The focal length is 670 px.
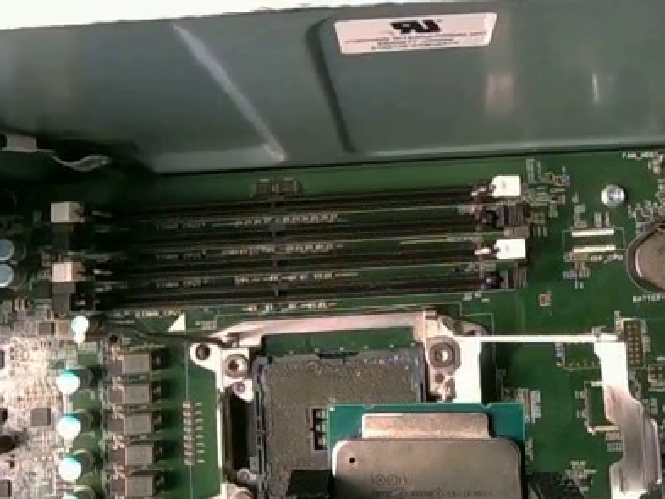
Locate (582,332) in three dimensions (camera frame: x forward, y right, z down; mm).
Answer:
(225, 87, 29)

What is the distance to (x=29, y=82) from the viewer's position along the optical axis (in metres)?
0.158

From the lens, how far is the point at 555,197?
230mm

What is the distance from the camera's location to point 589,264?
0.227m

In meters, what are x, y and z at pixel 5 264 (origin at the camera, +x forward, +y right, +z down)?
(0.240, -0.112, 0.005)

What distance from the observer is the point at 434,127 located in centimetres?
19.9

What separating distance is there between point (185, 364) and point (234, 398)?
2.1cm

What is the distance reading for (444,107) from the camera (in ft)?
0.588

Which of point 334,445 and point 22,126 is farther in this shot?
point 22,126

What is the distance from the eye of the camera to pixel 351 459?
150 mm

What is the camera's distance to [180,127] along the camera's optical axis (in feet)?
0.628

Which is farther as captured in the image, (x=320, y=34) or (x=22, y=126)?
(x=22, y=126)

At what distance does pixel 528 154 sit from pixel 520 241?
0.120ft

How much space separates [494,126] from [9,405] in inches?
7.58

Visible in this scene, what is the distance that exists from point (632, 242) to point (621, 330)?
0.031 m

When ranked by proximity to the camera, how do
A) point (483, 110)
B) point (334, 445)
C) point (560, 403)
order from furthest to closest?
1. point (560, 403)
2. point (483, 110)
3. point (334, 445)

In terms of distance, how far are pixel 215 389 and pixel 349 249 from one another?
2.61 inches

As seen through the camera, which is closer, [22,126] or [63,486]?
[22,126]

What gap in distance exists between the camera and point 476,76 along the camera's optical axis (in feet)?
0.507

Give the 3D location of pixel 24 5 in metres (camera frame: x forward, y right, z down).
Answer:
(0.094, -0.042, -0.033)

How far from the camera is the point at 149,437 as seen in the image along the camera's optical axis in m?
0.237

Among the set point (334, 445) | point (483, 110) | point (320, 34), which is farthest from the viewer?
point (483, 110)

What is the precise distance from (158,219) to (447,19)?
151mm
